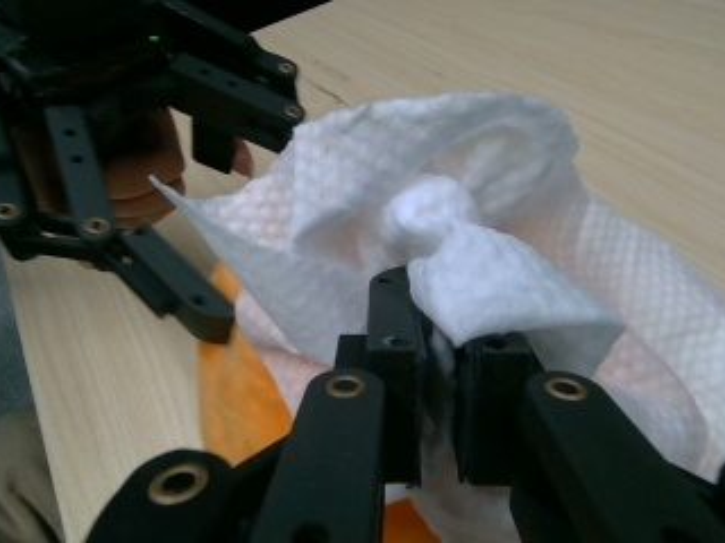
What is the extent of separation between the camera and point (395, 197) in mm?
103

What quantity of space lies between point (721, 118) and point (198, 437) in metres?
0.365

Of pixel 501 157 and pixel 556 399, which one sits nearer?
pixel 556 399

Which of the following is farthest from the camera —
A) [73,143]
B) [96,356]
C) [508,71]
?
[508,71]

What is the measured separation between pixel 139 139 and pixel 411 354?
175 millimetres

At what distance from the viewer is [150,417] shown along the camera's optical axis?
0.748ft

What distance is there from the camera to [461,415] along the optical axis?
0.265 ft

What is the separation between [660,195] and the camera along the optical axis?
0.900 ft

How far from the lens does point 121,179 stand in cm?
19.9

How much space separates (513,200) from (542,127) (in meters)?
0.018

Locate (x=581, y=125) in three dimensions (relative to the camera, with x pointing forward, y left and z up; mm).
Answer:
(330, -149, 100)

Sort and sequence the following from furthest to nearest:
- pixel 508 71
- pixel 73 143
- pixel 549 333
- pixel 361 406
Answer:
pixel 508 71 > pixel 73 143 > pixel 549 333 > pixel 361 406

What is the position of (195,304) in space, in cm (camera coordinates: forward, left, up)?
(14.7, 4.9, -1.0)

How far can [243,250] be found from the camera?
0.099 m

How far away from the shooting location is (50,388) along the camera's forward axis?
0.248 metres

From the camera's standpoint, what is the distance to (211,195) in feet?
1.114

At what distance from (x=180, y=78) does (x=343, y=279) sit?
116 millimetres

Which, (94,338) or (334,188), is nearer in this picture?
(334,188)

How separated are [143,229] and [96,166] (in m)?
0.026

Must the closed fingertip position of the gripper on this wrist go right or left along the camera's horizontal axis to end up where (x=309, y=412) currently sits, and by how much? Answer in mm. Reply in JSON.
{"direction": "left", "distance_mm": 19}

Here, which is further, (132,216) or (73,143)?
(132,216)

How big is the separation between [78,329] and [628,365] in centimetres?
27.0

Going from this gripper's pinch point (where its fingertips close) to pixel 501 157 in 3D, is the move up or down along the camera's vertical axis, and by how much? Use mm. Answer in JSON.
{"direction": "up", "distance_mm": 31}

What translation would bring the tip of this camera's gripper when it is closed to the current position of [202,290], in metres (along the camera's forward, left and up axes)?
(0.036, 0.060, 0.001)

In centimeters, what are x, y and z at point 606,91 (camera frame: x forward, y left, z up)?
(35.3, -17.9, 13.2)

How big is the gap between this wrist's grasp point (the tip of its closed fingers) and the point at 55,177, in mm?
145

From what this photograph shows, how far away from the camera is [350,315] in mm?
106
